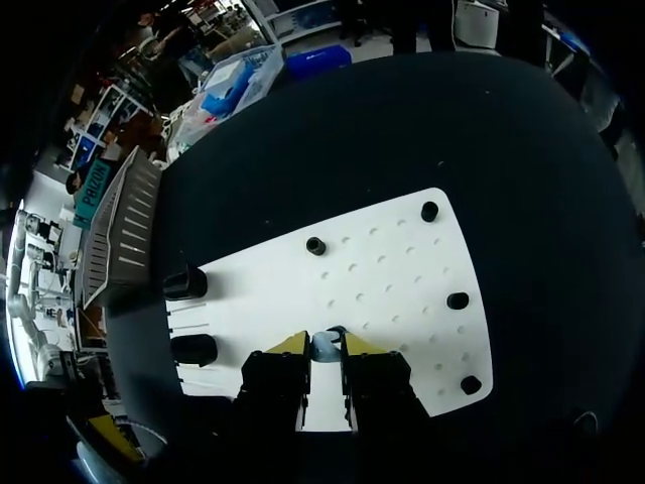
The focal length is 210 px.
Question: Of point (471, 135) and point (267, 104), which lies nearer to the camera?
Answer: point (471, 135)

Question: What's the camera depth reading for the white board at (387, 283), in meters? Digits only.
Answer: 0.132

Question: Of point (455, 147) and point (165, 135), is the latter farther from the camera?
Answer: Yes.

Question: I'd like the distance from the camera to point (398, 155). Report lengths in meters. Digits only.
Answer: 0.158

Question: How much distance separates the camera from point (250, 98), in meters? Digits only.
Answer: 0.383

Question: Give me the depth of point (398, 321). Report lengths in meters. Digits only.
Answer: 0.125

